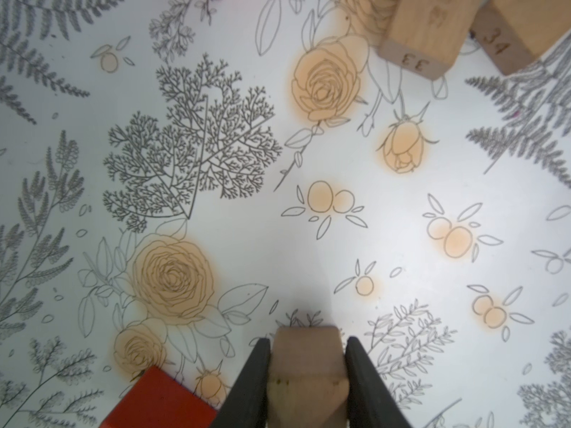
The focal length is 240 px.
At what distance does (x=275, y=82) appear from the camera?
98mm

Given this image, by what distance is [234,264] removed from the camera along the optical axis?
11.2 centimetres

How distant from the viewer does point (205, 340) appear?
0.395ft

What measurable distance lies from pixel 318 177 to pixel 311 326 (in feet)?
0.210

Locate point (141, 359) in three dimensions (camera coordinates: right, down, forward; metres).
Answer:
(-0.071, 0.068, 0.127)

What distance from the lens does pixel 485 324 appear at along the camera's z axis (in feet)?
0.330

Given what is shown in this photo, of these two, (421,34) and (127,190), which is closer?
(421,34)

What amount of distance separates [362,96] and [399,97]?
0.048 feet

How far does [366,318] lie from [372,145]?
0.072 meters

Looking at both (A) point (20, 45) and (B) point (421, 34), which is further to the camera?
(A) point (20, 45)

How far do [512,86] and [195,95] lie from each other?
4.97 inches

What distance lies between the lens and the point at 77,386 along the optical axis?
0.441 feet

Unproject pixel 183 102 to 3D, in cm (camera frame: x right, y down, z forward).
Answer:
(-4.2, -4.4, 10.5)

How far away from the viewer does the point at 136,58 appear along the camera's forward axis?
0.104 m

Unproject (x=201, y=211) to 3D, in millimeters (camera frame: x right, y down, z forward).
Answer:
(-37, -1, 111)

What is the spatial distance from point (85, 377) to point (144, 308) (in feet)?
0.170

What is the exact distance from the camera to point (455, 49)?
0.075 meters

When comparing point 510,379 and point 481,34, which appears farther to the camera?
point 510,379

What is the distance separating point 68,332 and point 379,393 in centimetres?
15.0

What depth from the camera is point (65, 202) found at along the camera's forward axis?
0.119 m

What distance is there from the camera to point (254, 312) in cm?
11.5
